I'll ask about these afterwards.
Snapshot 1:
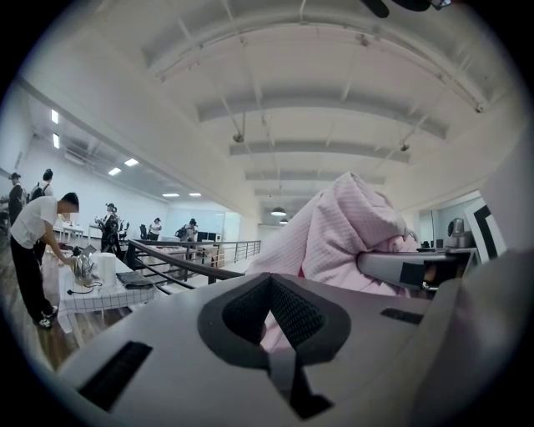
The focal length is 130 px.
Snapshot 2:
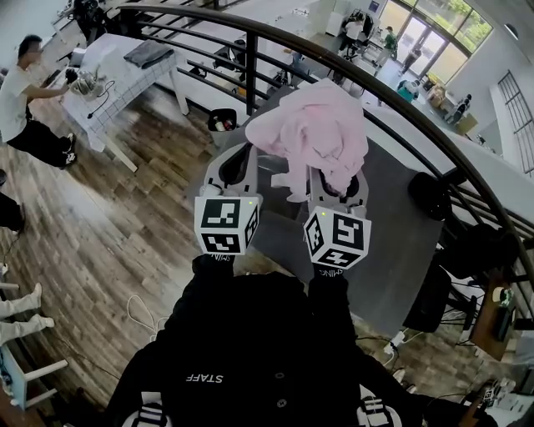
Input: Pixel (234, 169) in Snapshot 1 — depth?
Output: 4.14 m
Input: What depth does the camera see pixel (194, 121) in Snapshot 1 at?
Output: 2.01 m
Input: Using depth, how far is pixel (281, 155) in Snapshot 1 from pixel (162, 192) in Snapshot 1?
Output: 5.68 m
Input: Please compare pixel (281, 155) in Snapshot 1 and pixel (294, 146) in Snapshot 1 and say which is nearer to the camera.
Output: pixel (294, 146) in Snapshot 1
